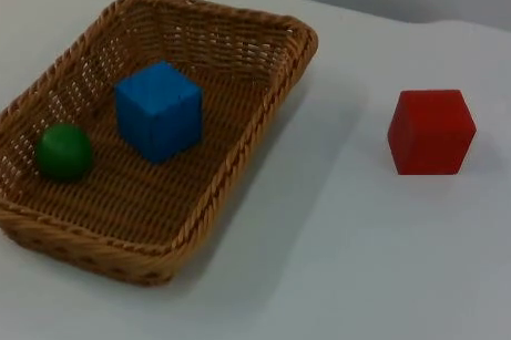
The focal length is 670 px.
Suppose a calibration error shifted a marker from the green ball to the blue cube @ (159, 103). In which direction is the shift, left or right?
right
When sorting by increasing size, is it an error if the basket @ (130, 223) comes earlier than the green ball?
yes
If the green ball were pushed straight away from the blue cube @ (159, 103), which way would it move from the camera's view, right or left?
left
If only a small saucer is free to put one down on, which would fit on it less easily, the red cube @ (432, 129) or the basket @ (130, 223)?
the basket
